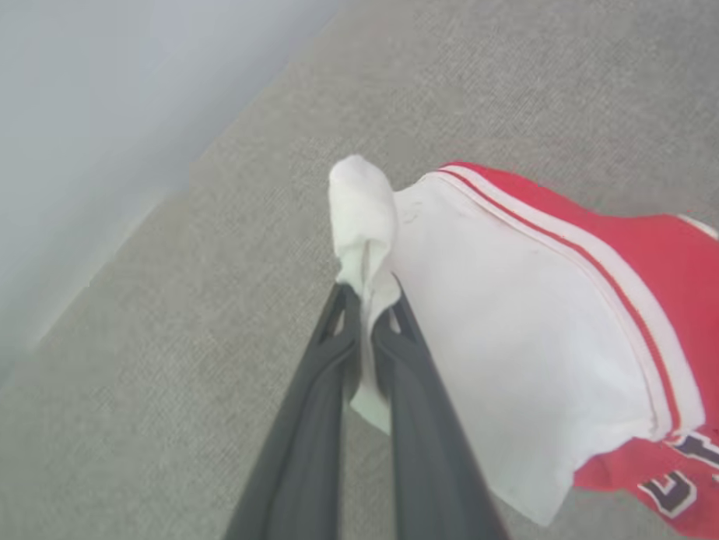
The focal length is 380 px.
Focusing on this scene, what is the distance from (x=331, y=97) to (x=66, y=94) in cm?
24.4

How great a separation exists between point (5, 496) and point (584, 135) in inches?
16.56

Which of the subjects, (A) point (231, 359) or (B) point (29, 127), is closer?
(A) point (231, 359)

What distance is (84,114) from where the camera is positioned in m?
0.355

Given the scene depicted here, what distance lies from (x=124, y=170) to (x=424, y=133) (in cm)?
34.7

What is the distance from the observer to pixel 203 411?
22.3 cm

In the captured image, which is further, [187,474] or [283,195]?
[283,195]

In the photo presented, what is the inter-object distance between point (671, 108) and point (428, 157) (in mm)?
151

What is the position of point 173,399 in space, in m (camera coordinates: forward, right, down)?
(0.230, -0.107, 0.075)

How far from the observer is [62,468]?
236 millimetres

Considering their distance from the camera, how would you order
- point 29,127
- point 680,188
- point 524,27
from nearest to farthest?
point 680,188 < point 524,27 < point 29,127

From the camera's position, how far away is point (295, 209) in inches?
9.82

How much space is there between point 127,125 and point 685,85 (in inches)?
18.58

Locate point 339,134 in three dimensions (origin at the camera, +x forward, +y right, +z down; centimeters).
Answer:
(26.0, -1.3, -9.3)

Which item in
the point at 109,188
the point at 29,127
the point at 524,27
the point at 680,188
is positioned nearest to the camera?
the point at 680,188

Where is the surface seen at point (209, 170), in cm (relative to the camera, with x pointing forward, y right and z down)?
(28.2, -10.8, -7.3)

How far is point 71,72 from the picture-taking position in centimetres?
32.3

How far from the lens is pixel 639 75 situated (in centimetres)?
22.1

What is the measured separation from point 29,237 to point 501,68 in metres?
0.478

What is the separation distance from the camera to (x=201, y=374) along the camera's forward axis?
230 mm

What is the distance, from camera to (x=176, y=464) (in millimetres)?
218

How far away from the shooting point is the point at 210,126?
17.86 inches

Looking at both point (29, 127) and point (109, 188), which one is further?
point (109, 188)
